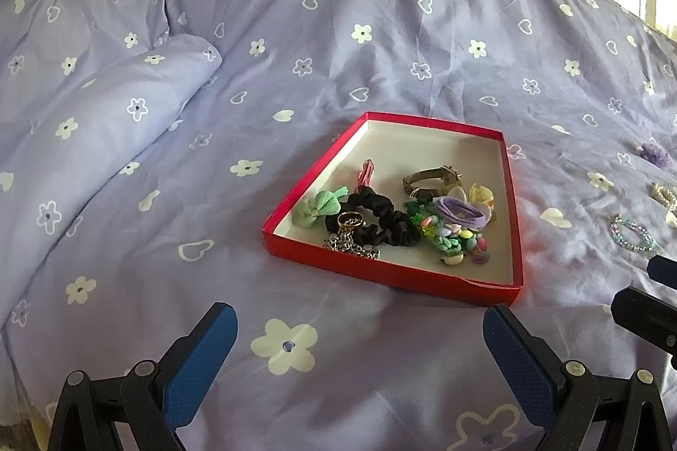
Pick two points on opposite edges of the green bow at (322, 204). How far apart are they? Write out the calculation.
Physical size ≈ 5.8 cm
Edge pixels: (294, 220), (347, 192)
Size in the image = √((347 - 294)² + (220 - 192)²) = 60 px
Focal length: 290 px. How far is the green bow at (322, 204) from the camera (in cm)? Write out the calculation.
Depth = focal length · physical size / size in the image = 290 · 5.8 / 60 = 28.0 cm
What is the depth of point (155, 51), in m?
0.447
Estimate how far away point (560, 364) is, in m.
0.065
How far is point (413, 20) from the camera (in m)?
0.479
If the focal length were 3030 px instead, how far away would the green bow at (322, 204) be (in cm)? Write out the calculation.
Depth = focal length · physical size / size in the image = 3030 · 5.8 / 60 = 292.9 cm
